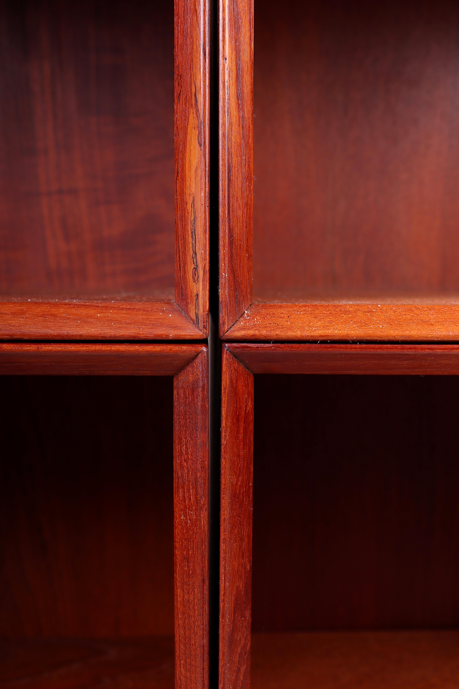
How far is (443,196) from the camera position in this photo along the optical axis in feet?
2.10

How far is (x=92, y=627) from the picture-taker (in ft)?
2.24

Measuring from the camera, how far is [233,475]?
340 millimetres

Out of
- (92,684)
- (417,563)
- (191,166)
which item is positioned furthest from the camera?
(417,563)

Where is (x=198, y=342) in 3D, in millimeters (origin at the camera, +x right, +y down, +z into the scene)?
(-21, -2, 340)

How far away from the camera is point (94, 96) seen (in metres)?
0.62

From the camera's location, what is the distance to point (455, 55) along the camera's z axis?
63cm

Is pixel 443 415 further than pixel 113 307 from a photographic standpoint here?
Yes

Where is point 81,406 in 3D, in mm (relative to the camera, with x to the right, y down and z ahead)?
(-197, 83, 665)

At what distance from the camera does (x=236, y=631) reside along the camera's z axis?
34cm

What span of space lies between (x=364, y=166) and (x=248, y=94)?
355mm

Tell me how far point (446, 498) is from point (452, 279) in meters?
0.30

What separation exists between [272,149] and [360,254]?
17 cm

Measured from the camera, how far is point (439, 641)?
67 cm

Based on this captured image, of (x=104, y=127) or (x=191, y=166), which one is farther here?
(x=104, y=127)

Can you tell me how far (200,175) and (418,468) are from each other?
541 millimetres

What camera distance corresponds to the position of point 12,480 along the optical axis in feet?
2.21

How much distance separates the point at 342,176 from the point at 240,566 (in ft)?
1.60

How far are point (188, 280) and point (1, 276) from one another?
39 centimetres

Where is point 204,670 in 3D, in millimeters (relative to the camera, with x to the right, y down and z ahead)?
(-17, 224, 343)

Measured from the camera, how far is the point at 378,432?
684 millimetres

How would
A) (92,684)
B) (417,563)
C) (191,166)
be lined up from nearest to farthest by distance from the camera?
1. (191,166)
2. (92,684)
3. (417,563)

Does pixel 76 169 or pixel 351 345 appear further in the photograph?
pixel 76 169
